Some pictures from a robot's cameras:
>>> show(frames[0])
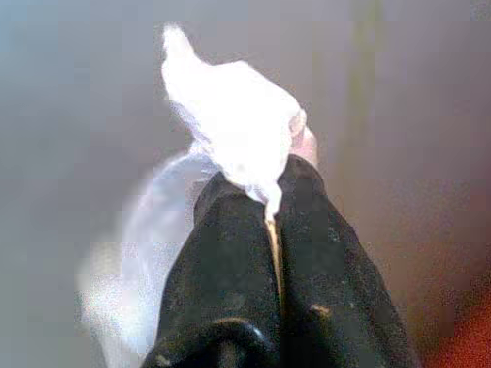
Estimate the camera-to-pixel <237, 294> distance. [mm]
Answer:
57
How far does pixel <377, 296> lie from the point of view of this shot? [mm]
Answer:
62
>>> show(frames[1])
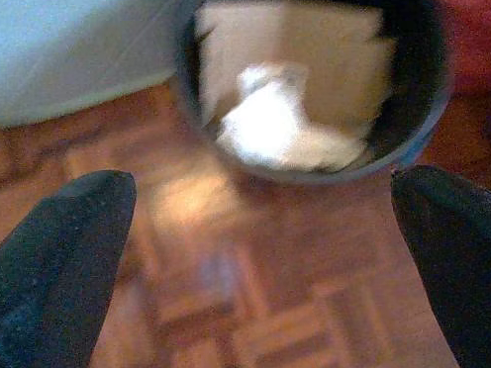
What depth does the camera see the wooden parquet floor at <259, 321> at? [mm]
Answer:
658
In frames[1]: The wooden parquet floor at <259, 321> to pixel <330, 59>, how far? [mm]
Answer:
419
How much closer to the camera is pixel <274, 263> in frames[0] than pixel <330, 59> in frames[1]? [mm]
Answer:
442
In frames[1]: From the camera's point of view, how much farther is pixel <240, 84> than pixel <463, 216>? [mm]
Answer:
437
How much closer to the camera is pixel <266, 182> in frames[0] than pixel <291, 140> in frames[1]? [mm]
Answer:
414
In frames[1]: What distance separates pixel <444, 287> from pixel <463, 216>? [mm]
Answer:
17
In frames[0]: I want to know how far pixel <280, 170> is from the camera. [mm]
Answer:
79
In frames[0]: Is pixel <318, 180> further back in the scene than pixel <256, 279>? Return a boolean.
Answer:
True
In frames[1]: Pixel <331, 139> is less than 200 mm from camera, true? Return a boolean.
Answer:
False
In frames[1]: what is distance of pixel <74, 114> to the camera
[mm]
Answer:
695
